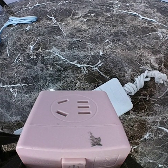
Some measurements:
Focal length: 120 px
Would you say the pink socket cube at pixel (73,133) is behind the point at (150,38), depth-wise, from the camera's view?
[A] Yes
[B] No
[B] No
Give me the depth of the point at (102,44).
[A] 60.1 centimeters
[B] 109.7 centimeters
[C] 32.9 centimeters
[C] 32.9 centimeters
Quick one: the point at (119,37) or the point at (27,6), which is farther out from the camera?
[A] the point at (27,6)
[B] the point at (119,37)
[A] the point at (27,6)
What distance is the point at (94,42) from the camera at?
[A] 33.6 centimeters
[B] 16.9 centimeters
[A] 33.6 centimeters
How far is the point at (115,96) from where the picture was taken?
[A] 25.2 centimeters
[B] 8.2 centimeters
[C] 14.4 centimeters
[D] 44.0 centimeters
[A] 25.2 centimeters
What distance separates the point at (114,111) from the camera?
[A] 12.0 centimeters
[B] 7.9 centimeters
[B] 7.9 centimeters
